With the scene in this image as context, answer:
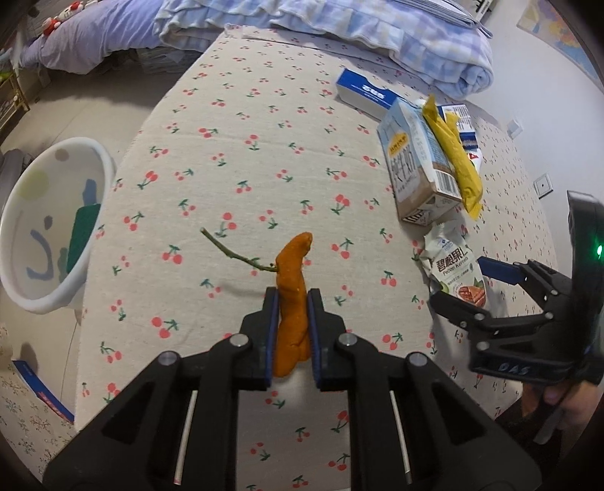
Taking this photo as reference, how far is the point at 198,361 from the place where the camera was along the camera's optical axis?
67mm

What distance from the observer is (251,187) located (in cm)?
16.4

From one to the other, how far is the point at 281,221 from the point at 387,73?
0.36m

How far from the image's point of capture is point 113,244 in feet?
0.41

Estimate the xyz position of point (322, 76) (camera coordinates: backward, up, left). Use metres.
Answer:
(-0.250, 0.213, -0.039)

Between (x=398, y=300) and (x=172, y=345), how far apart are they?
155mm

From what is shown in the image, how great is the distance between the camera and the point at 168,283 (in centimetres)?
12.7

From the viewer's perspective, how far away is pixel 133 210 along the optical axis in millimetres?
138

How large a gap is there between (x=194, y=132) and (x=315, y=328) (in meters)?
0.18

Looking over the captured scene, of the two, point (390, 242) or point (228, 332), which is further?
point (390, 242)

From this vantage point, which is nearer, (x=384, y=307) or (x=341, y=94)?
(x=384, y=307)

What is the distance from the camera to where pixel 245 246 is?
0.482 feet

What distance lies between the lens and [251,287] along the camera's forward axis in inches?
5.42

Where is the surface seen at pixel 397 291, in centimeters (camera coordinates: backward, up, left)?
(-15.7, -4.0, -7.8)

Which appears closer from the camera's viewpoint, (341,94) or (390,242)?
(390,242)

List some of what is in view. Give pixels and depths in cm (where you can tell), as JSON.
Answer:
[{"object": "packet", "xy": [454, 270], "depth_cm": 15.6}, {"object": "orange peel", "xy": [293, 297], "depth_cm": 11.0}, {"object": "thin green stem", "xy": [234, 255], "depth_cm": 14.0}, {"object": "cherry-print tablecloth", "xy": [246, 159], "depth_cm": 17.3}, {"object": "white bin", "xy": [45, 226]}]

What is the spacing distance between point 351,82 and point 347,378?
281 mm

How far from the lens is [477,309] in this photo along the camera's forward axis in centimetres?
12.2
